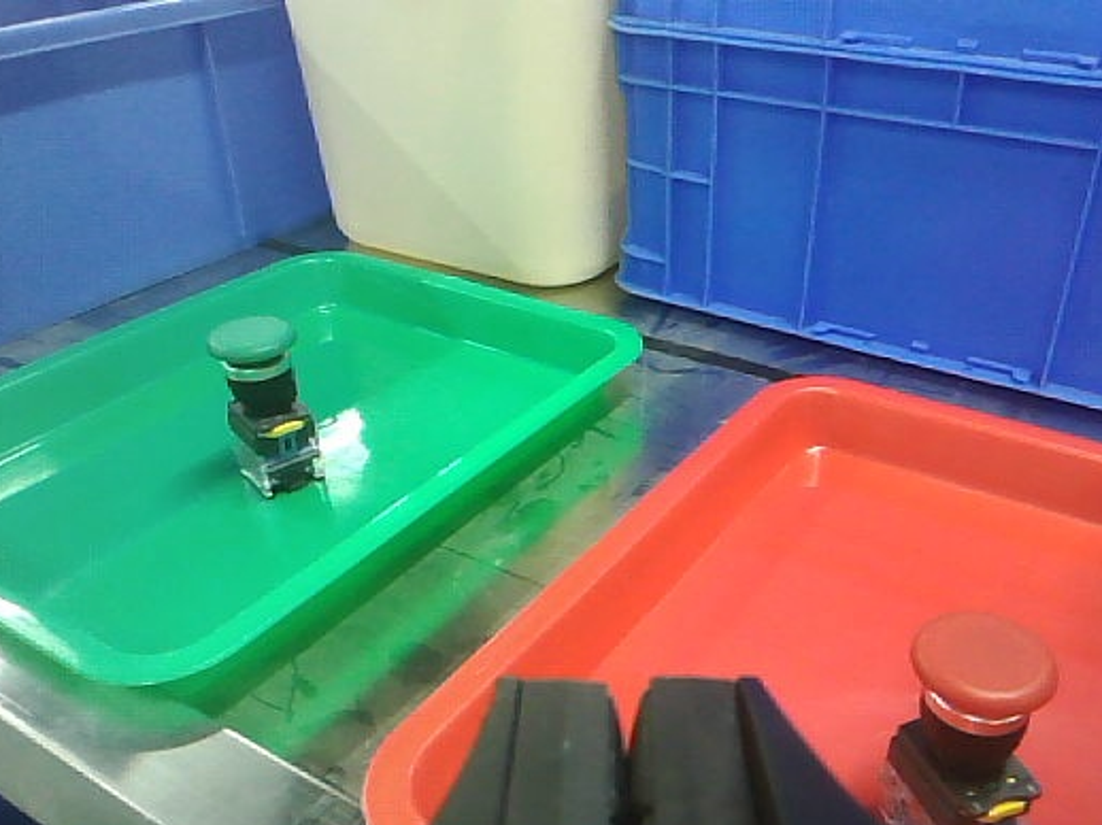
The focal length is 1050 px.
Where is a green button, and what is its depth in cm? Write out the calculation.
Pixel: (256, 339)
Opposite edges: (209, 341), (294, 341)
Apparent size = 294 − 209 = 85 px
Physical size ≈ 3.5 cm
Depth = focal length × physical size ÷ apparent size = 1050 × 3.5 ÷ 85 = 43.2 cm
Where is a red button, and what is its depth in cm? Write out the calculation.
Pixel: (994, 670)
Opposite edges: (915, 666), (1056, 666)
Apparent size = 1056 − 915 = 141 px
Physical size ≈ 3.7 cm
Depth = focal length × physical size ÷ apparent size = 1050 × 3.7 ÷ 141 = 27.6 cm
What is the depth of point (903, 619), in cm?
41.7
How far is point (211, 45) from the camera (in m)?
0.68
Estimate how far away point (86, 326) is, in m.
0.66
